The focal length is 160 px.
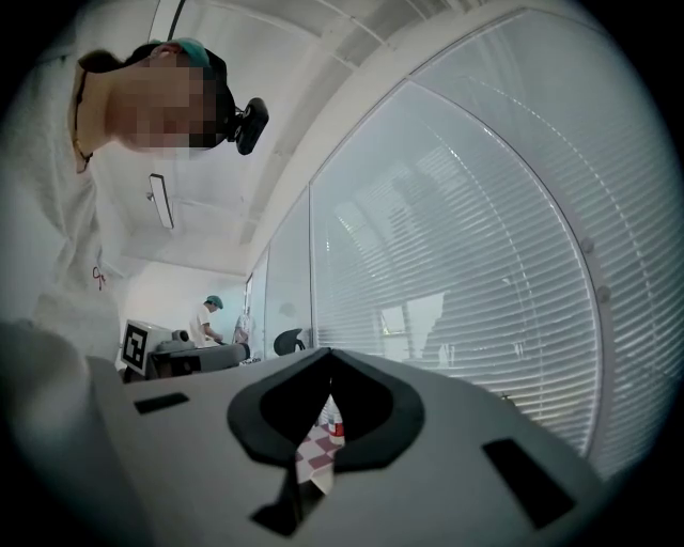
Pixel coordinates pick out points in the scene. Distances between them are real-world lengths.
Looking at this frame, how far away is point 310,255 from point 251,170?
6.663 feet

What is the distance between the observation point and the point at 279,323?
1.36m

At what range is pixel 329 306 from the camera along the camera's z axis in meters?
0.84

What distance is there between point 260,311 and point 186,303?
223.1 centimetres

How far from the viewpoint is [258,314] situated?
207.0cm

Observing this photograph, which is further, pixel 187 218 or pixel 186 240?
pixel 186 240

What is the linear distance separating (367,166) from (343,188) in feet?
0.65

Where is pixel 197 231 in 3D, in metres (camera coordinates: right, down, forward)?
(-3.200, -0.934, 3.040)

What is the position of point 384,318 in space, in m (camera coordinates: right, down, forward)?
(0.185, 0.177, 0.569)

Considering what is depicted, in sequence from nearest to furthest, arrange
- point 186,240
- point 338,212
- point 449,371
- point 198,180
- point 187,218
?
point 449,371, point 338,212, point 198,180, point 187,218, point 186,240

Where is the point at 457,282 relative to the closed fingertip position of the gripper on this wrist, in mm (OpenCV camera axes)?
(355, -21, 281)

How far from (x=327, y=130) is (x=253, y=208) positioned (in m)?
2.21

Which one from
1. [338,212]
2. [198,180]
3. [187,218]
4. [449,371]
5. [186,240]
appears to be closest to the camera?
[449,371]

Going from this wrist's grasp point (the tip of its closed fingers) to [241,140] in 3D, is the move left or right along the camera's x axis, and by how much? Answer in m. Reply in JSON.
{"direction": "left", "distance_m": 0.162}

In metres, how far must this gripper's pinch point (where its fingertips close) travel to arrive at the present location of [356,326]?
0.60

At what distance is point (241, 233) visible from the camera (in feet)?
11.26

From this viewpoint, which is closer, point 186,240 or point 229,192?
point 229,192

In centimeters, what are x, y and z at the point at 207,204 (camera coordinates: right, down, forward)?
(-237.0, -125.2, 244.0)

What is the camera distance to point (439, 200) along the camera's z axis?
1.482 feet

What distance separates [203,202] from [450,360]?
12.250 feet

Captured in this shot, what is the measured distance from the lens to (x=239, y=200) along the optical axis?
2.56 meters

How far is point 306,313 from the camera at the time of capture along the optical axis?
101.3 cm

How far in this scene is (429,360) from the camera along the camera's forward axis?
409 millimetres

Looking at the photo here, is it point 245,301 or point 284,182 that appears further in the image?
point 245,301

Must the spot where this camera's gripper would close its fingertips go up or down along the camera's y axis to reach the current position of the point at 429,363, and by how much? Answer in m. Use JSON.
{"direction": "down", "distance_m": 0.227}

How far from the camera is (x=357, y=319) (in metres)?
0.68

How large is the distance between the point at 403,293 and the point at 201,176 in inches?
125.10
